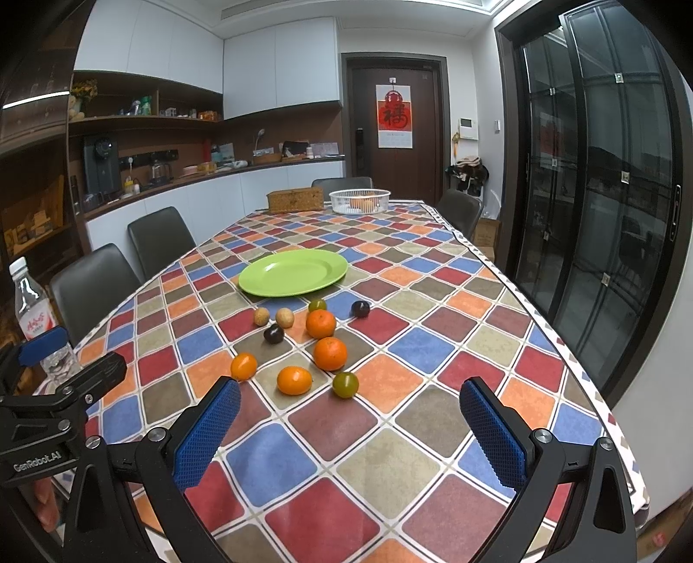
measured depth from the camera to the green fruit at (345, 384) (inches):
10
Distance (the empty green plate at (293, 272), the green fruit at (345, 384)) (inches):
13
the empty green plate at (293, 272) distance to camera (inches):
21
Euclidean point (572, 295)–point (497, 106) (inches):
60
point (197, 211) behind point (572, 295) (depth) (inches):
12
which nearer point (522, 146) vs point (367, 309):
point (367, 309)
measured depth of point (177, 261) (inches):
27
